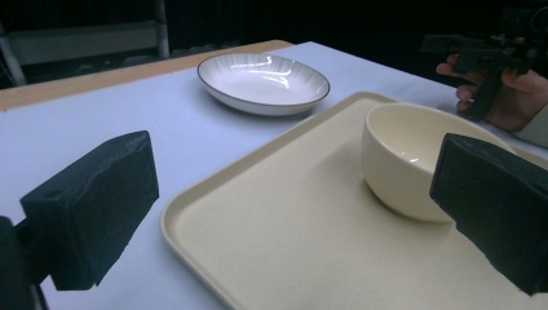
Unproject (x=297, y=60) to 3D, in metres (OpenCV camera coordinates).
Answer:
(0.048, -0.191, 0.562)

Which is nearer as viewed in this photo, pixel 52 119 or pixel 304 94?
pixel 52 119

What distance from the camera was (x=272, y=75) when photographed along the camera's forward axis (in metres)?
0.449

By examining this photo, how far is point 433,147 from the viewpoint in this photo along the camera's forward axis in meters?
0.284

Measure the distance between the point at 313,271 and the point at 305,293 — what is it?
17 mm

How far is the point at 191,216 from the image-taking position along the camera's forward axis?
21.1 centimetres

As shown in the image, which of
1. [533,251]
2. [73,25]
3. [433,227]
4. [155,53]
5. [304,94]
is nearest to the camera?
[533,251]

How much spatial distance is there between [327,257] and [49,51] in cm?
179.4

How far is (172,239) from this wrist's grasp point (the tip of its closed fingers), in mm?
125

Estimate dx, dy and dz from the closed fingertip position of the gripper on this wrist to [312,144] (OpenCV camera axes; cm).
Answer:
(3.8, -0.8, 20.7)

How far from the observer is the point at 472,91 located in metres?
0.406

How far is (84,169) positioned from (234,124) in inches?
10.84

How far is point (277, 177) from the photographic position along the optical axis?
261 millimetres

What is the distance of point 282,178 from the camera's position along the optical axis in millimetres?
260

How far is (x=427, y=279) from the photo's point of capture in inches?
7.66

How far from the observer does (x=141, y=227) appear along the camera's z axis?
0.199 m

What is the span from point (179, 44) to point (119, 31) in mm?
867

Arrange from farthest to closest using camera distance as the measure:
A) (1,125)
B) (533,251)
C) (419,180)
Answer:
(1,125)
(419,180)
(533,251)

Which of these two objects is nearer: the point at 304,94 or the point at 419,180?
the point at 419,180

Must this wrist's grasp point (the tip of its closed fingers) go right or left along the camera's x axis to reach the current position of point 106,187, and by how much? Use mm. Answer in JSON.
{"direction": "left", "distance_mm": 42}

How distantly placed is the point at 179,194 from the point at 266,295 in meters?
0.096

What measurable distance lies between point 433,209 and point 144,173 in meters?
0.204

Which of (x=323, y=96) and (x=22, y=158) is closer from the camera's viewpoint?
(x=22, y=158)

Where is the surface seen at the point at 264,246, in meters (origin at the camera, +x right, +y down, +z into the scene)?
(-0.007, 0.065, 0.199)

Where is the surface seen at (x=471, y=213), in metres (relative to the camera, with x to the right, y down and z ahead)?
(0.052, 0.016, 0.074)

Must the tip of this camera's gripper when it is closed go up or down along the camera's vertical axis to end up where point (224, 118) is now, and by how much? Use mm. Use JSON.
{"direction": "up", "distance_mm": 40}

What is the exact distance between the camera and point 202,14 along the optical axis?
242.5cm
